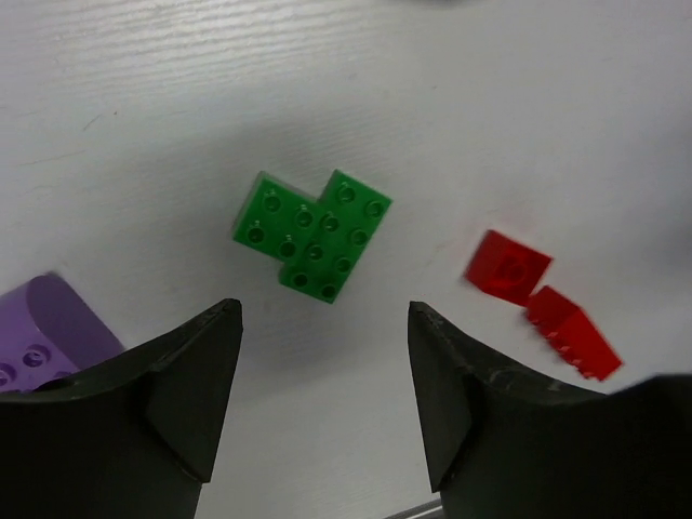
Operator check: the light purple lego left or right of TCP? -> left
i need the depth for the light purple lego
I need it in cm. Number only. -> 17.2
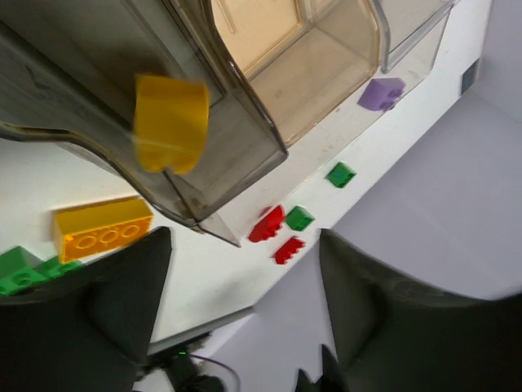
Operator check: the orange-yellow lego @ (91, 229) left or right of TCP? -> left
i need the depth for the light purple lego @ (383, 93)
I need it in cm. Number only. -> 35.4
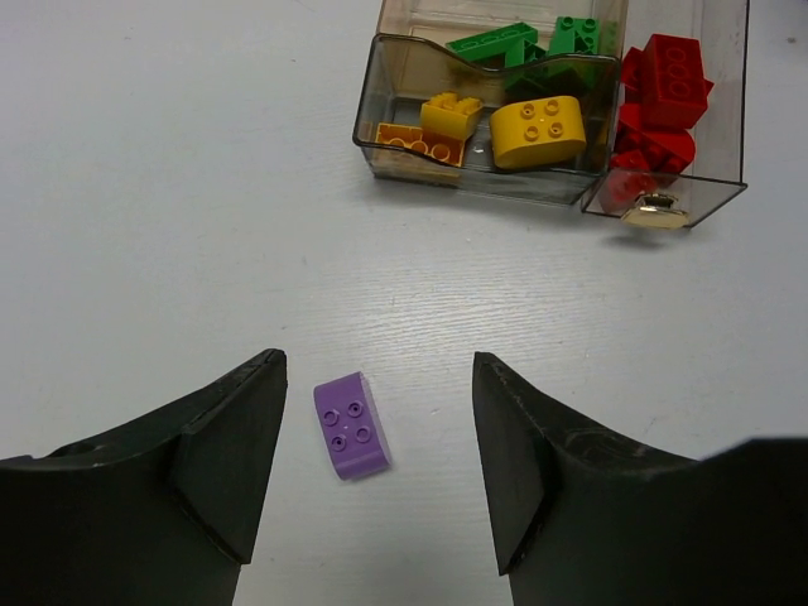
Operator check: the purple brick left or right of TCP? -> left
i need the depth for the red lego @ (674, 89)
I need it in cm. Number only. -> 31.8
